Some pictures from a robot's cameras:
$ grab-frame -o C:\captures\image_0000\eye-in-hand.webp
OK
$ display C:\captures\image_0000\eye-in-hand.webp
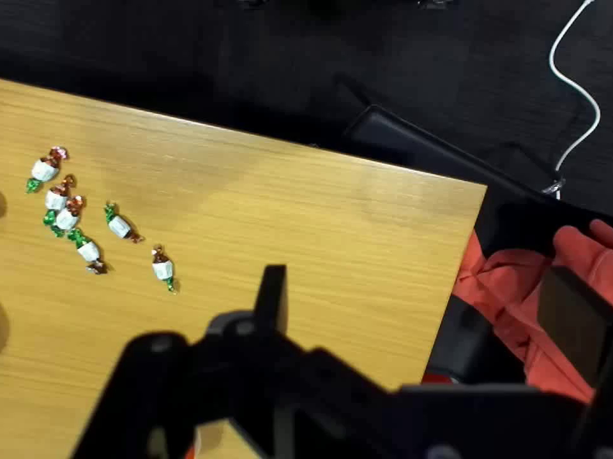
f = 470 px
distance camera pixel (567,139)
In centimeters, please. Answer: 128.9 centimeters.
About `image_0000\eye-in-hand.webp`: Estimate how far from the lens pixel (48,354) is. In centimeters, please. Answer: 62.0 centimeters.
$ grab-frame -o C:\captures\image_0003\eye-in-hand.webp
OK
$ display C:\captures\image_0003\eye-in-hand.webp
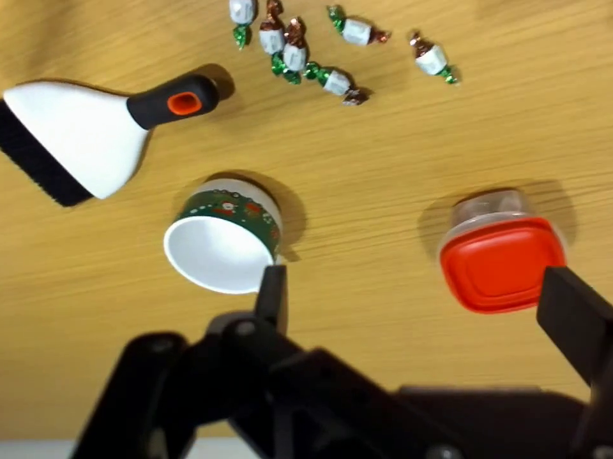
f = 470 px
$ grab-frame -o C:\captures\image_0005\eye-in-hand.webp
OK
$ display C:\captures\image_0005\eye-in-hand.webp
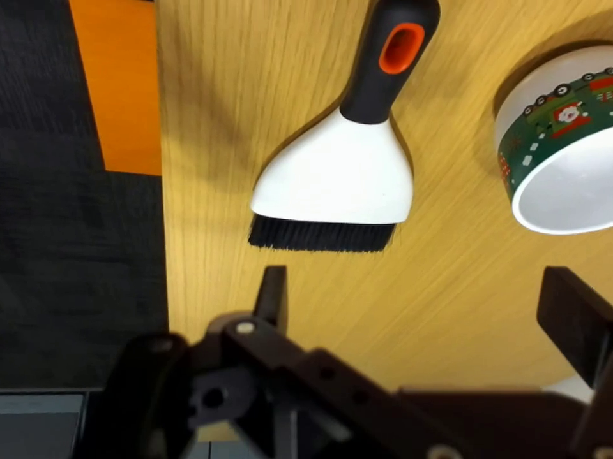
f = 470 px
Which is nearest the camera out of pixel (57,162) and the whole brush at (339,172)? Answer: The whole brush at (339,172).
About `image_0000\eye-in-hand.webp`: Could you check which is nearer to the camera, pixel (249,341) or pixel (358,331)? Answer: Pixel (249,341).
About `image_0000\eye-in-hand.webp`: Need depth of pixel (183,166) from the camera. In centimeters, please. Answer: 53.6 centimeters.
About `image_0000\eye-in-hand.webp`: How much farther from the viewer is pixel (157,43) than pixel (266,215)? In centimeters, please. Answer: 67.7 centimeters.
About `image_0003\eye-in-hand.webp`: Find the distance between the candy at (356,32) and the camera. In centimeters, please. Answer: 39.8 centimeters.
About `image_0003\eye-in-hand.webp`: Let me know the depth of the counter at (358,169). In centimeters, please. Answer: 50.8 centimeters.
